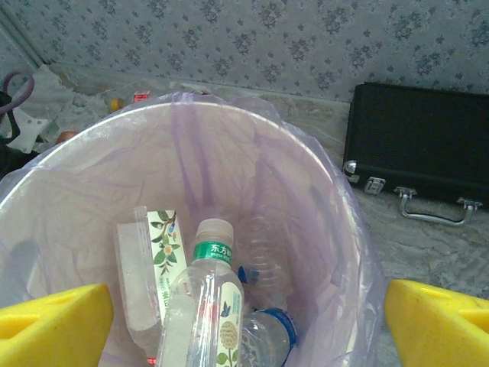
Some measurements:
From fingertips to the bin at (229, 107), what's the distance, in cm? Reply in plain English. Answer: The gap from the gripper tips to the bin at (229, 107) is around 18.1 cm.
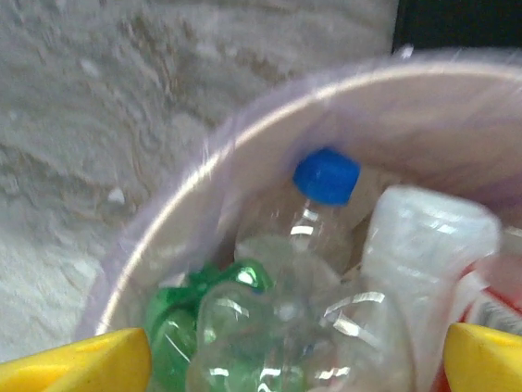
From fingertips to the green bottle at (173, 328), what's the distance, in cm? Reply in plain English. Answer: The gap from the gripper tips to the green bottle at (173, 328) is around 7.0 cm.
